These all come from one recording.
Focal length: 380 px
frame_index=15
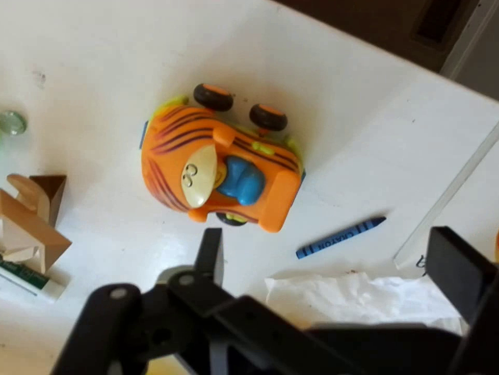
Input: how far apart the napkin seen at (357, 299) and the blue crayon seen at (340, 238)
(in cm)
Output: 6.9cm
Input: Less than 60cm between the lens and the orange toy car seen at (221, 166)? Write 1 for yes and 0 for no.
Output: 1
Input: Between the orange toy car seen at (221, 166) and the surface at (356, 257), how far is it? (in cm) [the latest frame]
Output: 16.7cm
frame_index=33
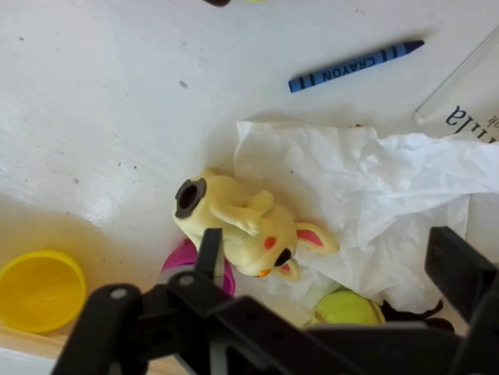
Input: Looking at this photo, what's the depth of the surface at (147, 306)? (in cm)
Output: 11.0cm
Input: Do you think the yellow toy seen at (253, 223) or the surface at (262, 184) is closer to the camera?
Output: the yellow toy seen at (253, 223)
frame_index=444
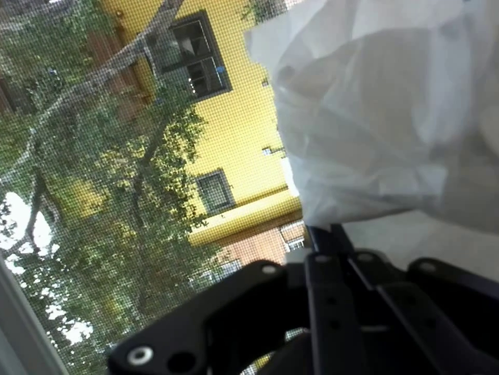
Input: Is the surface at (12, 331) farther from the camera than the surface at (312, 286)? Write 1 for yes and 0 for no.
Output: 1
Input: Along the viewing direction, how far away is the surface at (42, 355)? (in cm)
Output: 22.4cm
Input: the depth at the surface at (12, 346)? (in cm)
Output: 21.5cm
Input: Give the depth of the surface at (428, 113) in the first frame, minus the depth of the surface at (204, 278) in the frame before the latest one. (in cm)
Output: 17.9cm
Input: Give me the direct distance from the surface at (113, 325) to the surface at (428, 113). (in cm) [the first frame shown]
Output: 27.8cm
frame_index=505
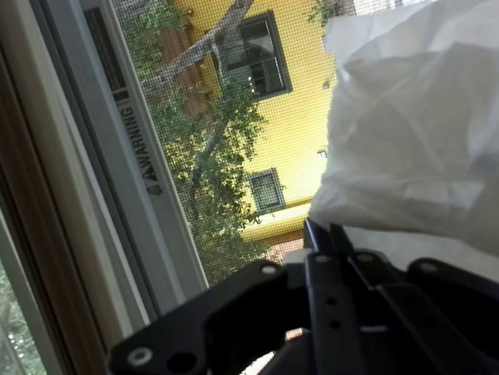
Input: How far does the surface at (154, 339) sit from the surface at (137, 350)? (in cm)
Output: 0.4cm
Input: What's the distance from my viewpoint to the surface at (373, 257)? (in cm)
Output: 12.4cm
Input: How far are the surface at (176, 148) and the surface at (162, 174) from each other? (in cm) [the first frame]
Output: 2.2cm
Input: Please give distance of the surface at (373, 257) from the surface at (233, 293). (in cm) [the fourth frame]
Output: 5.0cm
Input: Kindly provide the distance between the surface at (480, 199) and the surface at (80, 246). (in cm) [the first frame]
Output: 35.3cm
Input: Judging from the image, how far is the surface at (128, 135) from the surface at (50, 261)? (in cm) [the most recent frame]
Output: 8.1cm
